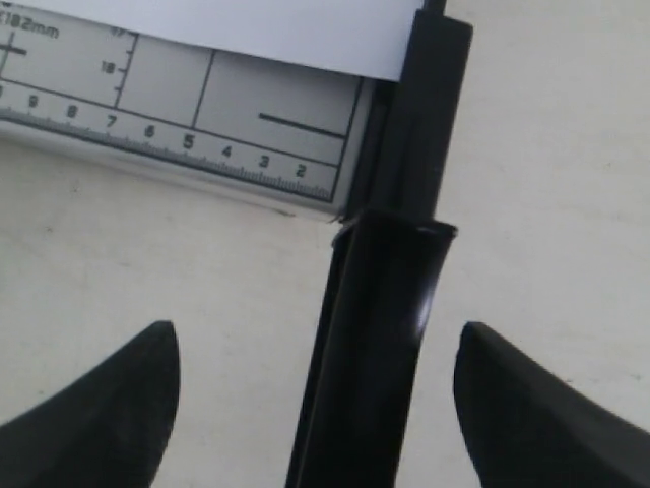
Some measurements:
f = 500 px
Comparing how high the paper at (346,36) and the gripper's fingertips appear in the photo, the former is higher.
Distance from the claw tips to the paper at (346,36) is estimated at 8.2cm.
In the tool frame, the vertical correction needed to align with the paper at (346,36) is 7.3cm up.
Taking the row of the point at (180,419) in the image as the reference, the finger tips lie above it.
